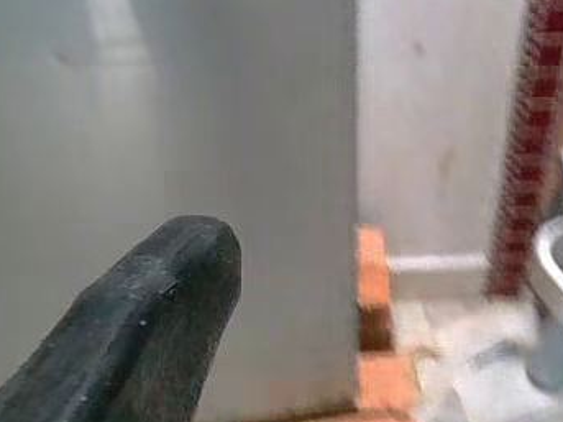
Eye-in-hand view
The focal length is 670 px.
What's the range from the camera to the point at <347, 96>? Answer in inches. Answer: 22.4 in.
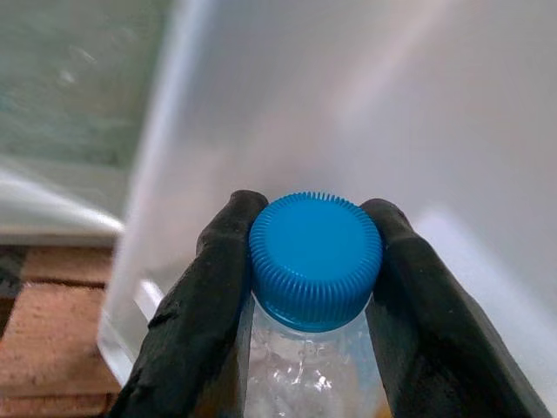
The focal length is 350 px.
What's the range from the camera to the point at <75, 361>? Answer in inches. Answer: 11.9 in.
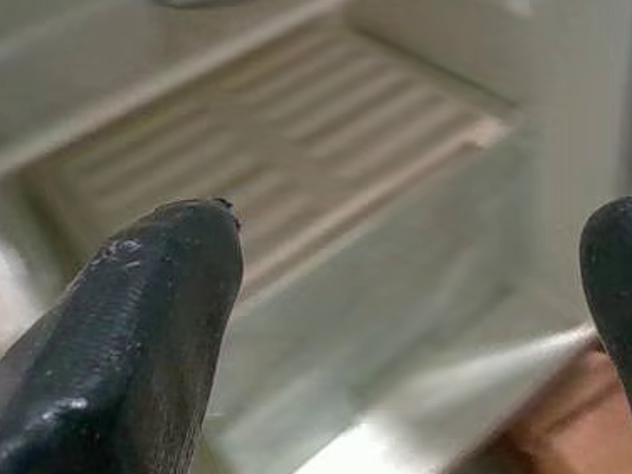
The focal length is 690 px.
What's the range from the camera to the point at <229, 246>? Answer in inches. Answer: 3.9 in.
